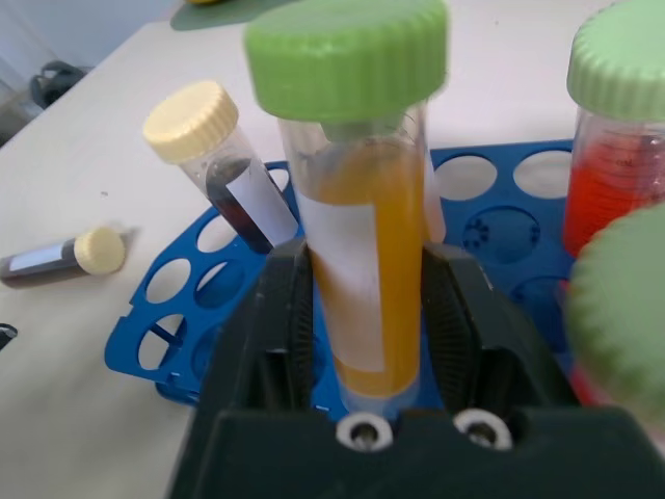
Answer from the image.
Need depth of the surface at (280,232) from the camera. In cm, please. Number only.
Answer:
18.1
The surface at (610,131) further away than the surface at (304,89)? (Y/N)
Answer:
Y
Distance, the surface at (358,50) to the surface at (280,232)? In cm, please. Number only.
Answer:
12.5
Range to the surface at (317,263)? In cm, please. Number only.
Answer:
9.6
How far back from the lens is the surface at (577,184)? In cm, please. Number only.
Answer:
12.3
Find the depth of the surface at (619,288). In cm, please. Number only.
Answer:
7.3
